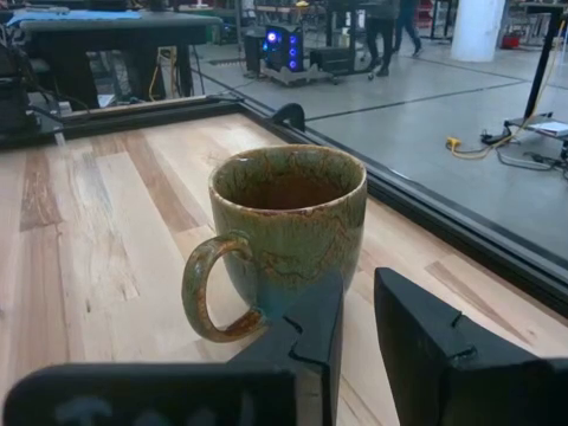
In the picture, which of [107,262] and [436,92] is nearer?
[107,262]

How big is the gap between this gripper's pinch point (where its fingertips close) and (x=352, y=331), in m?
0.186

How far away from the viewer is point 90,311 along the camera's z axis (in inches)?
12.22

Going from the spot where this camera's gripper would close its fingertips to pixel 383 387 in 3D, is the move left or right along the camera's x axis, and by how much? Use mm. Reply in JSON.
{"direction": "right", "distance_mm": 42}

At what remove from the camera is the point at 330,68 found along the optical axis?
5.093m

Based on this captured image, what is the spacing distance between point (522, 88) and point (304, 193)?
547.5cm

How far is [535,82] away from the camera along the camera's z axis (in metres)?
3.265

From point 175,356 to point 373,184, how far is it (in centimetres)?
29.6

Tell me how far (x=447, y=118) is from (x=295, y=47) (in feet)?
7.271

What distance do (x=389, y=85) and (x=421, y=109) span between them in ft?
3.521

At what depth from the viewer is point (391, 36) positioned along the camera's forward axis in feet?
17.265

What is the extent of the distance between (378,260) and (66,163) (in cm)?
46.8

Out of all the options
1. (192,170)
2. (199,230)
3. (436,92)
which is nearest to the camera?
(199,230)

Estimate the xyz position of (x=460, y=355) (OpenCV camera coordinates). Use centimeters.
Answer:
(2.8, 2.2, 5.7)

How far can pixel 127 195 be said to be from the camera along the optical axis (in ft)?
1.576

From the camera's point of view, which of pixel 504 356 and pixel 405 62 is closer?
pixel 504 356

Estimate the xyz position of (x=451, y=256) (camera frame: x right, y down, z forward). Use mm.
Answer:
(158, 41, 349)

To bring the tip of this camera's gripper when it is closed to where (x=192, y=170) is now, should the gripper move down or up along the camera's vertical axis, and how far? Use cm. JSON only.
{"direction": "up", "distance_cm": 7.7}

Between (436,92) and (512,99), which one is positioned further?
(436,92)

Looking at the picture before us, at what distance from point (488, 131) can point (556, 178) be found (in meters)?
0.948

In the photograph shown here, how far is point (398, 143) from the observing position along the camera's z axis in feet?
10.422

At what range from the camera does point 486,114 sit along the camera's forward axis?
12.329 feet

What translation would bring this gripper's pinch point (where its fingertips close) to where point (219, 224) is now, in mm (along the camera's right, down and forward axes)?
(-59, -13, 129)

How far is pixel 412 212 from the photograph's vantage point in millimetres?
407

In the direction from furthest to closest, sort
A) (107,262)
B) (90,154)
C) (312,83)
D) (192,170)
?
(312,83) > (90,154) > (192,170) > (107,262)

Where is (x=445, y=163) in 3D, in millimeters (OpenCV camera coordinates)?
(1226, -373, 2808)

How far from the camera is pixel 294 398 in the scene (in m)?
0.035
